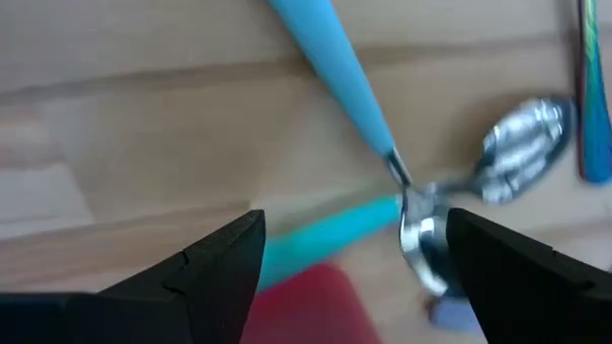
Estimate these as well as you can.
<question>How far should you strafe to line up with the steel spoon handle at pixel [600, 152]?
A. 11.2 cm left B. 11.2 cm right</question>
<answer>B. 11.2 cm right</answer>
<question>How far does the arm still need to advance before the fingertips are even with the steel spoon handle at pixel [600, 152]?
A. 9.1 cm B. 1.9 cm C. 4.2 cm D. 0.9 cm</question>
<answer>C. 4.2 cm</answer>
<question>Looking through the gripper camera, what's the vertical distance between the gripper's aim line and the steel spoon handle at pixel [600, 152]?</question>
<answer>1.1 cm up</answer>
